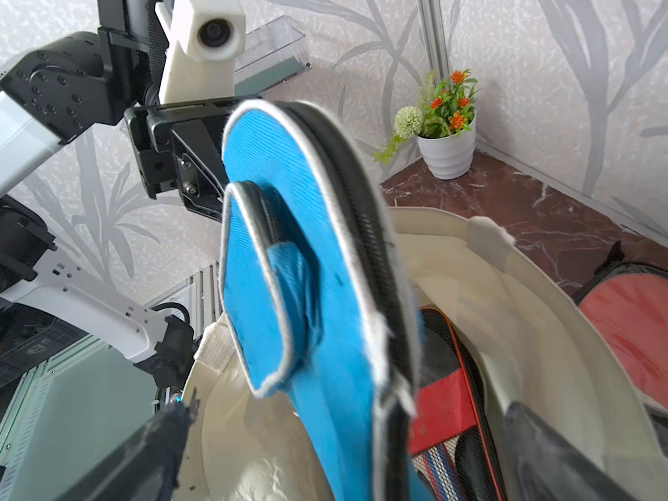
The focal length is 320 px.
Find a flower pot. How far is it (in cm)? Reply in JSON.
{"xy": [444, 154], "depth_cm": 67.0}
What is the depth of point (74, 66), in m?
0.24
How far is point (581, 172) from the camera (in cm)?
57.6
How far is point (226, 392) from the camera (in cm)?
31.8
